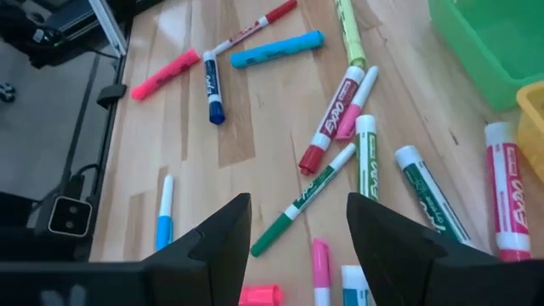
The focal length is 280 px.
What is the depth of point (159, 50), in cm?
46.1
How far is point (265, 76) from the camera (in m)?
0.340
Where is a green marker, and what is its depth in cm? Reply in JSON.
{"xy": [325, 177], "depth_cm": 24.8}
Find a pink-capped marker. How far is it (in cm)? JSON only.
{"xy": [346, 127], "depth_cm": 25.8}
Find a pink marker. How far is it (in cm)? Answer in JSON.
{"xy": [503, 164], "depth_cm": 19.2}
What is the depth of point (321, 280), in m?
0.212
